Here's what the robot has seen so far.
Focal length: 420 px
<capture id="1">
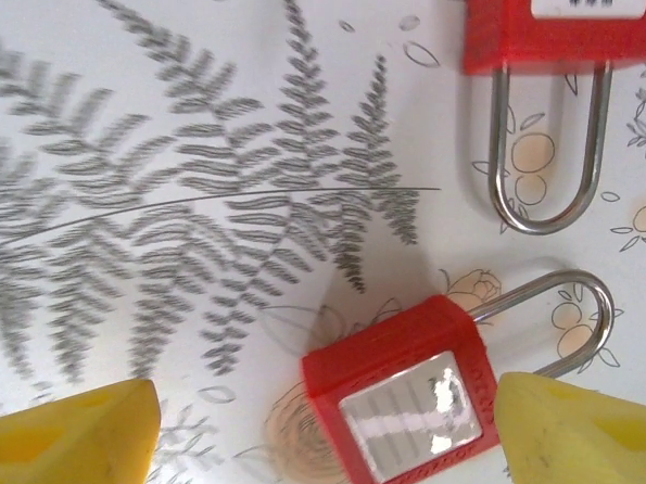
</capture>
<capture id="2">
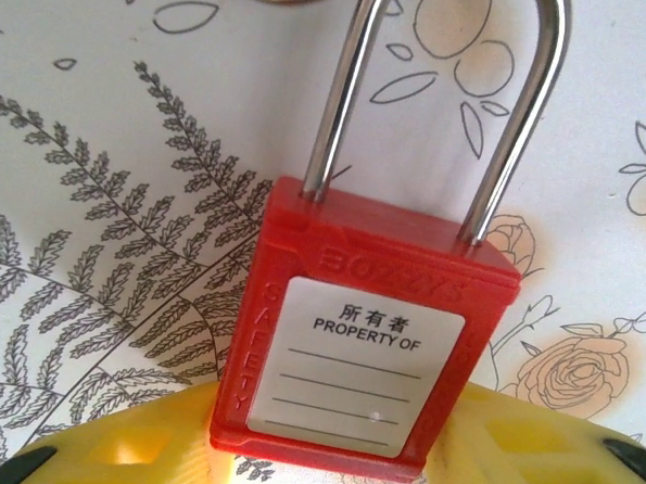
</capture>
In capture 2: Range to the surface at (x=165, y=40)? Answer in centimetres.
6.5 cm
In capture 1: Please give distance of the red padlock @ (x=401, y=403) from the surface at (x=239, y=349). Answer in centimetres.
4.6 cm
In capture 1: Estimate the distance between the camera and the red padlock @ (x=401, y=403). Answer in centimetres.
10.4 cm
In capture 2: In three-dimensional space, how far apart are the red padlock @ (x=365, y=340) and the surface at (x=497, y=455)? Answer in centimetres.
2.5 cm
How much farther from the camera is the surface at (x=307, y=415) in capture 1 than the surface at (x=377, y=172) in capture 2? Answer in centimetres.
4.9 cm
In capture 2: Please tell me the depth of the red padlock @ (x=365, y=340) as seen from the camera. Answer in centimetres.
6.7 cm
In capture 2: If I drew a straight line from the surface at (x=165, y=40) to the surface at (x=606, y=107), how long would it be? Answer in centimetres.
7.4 cm
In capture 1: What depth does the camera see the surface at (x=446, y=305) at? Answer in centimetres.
11.4 cm
